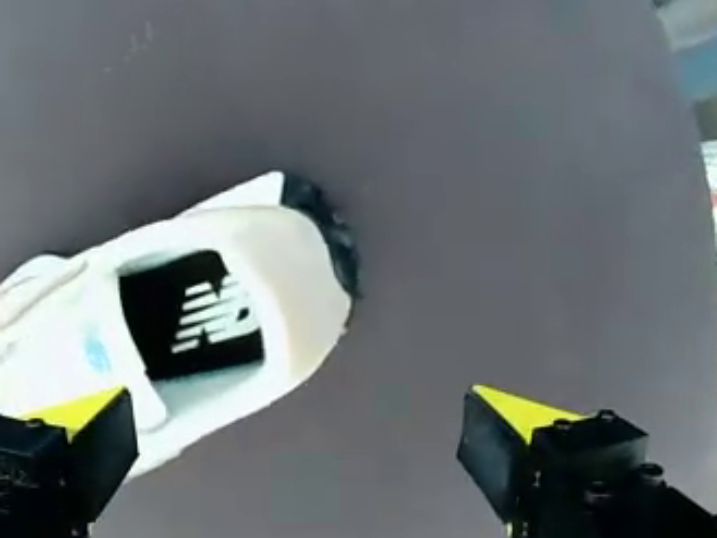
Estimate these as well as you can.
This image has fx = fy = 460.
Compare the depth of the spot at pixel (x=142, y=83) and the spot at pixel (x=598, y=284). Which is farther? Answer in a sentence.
Of the pair the spot at pixel (x=142, y=83) and the spot at pixel (x=598, y=284), the one farther out is the spot at pixel (x=598, y=284).
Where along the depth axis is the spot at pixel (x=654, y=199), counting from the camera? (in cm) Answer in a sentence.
The camera is separated from the spot at pixel (x=654, y=199) by 27.0 centimetres.
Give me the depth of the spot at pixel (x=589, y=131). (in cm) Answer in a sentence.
The spot at pixel (x=589, y=131) sits 25.7 centimetres from the camera.
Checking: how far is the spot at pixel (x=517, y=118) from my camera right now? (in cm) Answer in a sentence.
The spot at pixel (x=517, y=118) has a depth from the camera of 25.1 centimetres.
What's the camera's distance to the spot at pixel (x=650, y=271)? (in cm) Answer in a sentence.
From the viewpoint of this photo, the spot at pixel (x=650, y=271) is 27.9 centimetres away.
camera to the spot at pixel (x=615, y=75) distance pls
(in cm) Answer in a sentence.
From where the picture was taken, the spot at pixel (x=615, y=75) is about 25.3 centimetres away.
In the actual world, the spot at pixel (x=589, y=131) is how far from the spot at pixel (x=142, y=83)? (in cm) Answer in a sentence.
As the crow flies, the spot at pixel (x=589, y=131) to the spot at pixel (x=142, y=83) is 27.2 centimetres.
